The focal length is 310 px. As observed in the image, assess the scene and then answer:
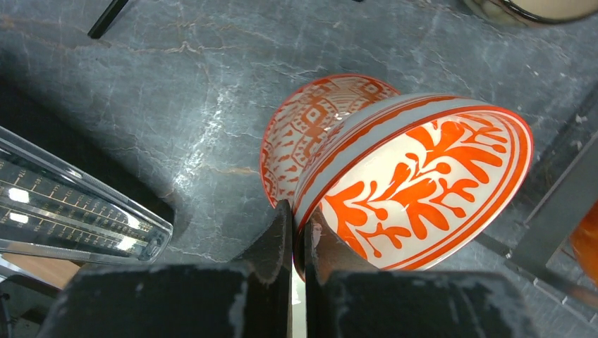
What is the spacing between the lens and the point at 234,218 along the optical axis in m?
0.264

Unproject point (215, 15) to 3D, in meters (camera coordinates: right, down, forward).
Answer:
(-0.068, -0.119, 0.232)

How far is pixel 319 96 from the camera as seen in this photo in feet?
0.614

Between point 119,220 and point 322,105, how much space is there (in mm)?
162

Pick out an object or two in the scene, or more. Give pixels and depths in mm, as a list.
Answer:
- red-leaf bowl (423, 190): 179 mm

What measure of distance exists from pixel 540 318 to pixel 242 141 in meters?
0.358

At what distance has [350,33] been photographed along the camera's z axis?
24.6 centimetres

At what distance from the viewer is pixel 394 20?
24.8cm

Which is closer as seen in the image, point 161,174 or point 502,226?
point 161,174

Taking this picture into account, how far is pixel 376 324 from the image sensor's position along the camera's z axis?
30 millimetres

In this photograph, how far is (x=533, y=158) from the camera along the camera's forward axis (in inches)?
11.21

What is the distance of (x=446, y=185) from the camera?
17.2cm

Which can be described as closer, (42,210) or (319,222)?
(319,222)

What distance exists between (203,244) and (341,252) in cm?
21.0

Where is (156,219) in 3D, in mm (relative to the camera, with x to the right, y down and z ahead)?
(-110, 37, 226)

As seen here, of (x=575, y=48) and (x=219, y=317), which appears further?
(x=575, y=48)

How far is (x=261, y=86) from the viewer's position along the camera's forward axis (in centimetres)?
24.6

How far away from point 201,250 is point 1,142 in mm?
152
